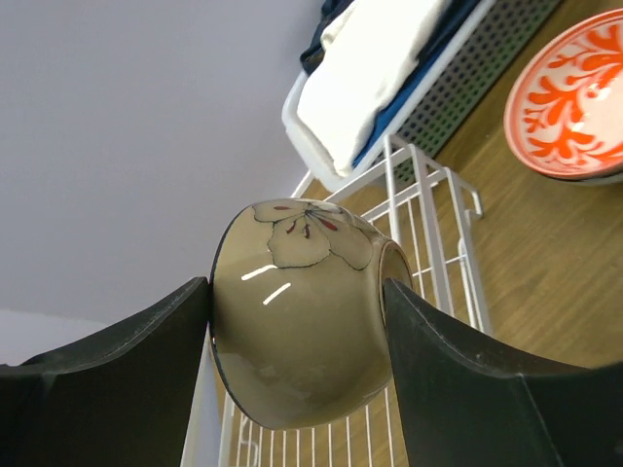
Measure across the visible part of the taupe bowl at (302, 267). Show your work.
Actual size ≈ 9.1 cm
Edges: (278, 428), (327, 204)
Apparent size = sqrt((327 - 278)^2 + (428 - 204)^2) = 229 px
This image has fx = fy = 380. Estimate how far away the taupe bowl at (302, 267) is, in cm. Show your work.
Distance from the camera = focal length * actual size / apparent size = 380 * 9.1 / 229 = 15.1 cm
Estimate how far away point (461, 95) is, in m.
0.39
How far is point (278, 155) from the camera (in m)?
0.64
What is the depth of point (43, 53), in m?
0.45
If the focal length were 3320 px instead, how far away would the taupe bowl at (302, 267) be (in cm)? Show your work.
Distance from the camera = focal length * actual size / apparent size = 3320 * 9.1 / 229 = 131.9 cm
